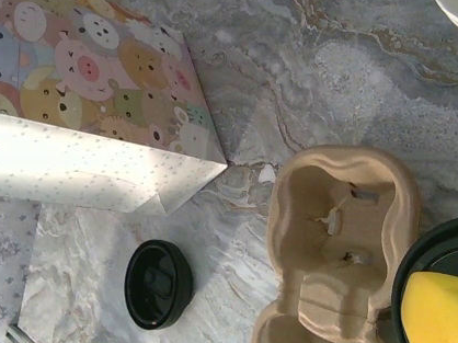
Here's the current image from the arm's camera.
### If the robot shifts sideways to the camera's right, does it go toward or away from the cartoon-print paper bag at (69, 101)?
away from

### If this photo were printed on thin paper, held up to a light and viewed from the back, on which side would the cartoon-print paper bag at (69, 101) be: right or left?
right

